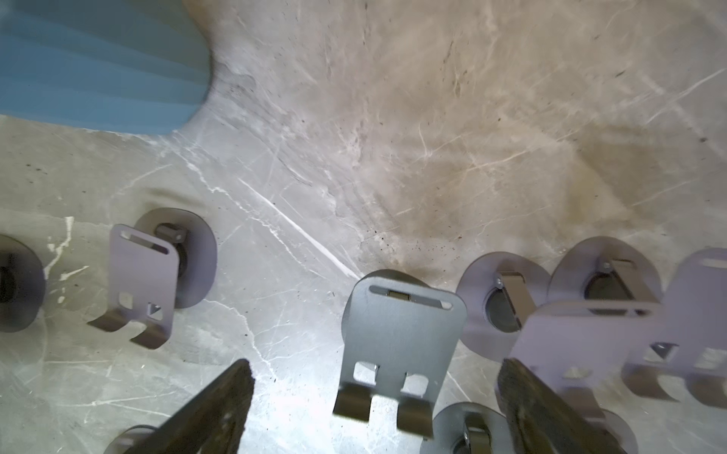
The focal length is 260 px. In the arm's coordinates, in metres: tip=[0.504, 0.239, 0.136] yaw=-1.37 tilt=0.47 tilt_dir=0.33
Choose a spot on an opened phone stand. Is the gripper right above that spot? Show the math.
Opened phone stand: at (401, 338)
Going straight down, the gripper lands at: (377, 331)
Error right in the picture ≈ 0.013 m
Error up in the picture ≈ -0.004 m
Picture right, in the arm's axes = (cos(yaw), sin(yaw)) = (cos(-1.37), sin(-1.37)) = (0.199, -0.980)
Picture up, in the arm's axes = (-sin(yaw), cos(yaw)) = (0.980, 0.199)
Move = error right × picture right + error up × picture up = 0.013 × (0.199, -0.980) + (-0.004) × (0.980, 0.199) = (-0.001, -0.014) m
Target = tip + move = (0.504, 0.239) + (-0.001, -0.014) = (0.503, 0.225) m
Distance to move = √((-0.001)² + (-0.014)²) = 0.014 m
Lined up (within 0.02 m)? 0.014 < 0.02, so yes
